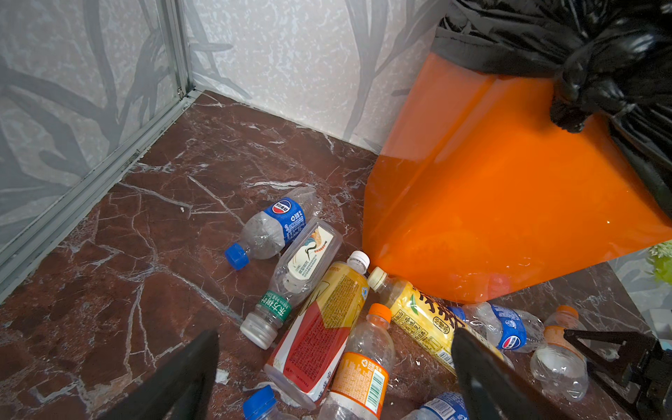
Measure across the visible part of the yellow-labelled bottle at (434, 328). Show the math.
True size ≈ 6.1 cm
Edges: (420, 346), (449, 310)
Apparent size = sqrt((449 - 420)^2 + (346 - 310)^2) = 46 px
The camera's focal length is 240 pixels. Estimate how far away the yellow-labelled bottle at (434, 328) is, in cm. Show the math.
Distance from the camera = focal length * true size / apparent size = 240 * 6.1 / 46 = 31.8 cm
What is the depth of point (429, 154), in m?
0.254
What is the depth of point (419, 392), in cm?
31.3
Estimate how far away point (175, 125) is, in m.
0.440
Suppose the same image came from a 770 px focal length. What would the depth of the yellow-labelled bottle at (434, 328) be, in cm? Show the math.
Distance from the camera = focal length * true size / apparent size = 770 * 6.1 / 46 = 102.1 cm
